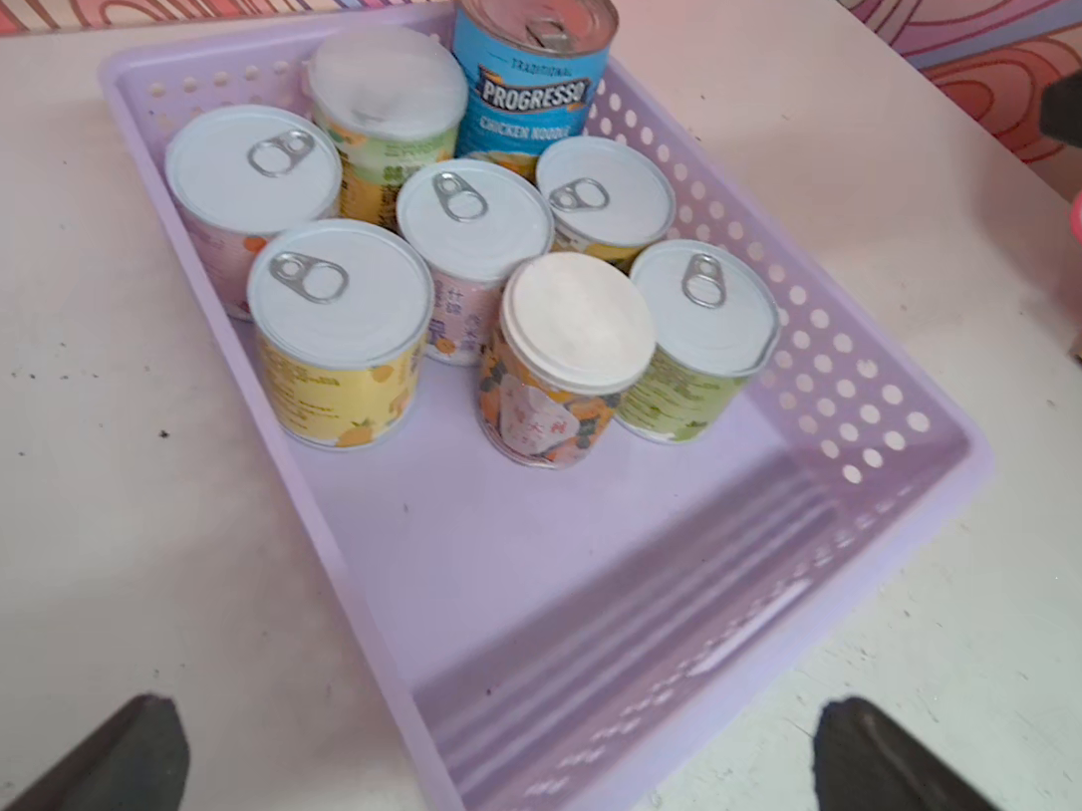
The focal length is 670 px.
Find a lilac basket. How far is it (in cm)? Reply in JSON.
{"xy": [576, 614], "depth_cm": 28.2}
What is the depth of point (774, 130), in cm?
52.5
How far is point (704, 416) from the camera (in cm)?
32.0
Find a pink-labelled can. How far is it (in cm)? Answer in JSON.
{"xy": [469, 211], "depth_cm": 31.8}
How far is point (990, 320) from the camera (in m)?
0.445
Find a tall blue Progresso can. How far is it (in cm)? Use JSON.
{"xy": [536, 21], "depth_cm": 33.3}
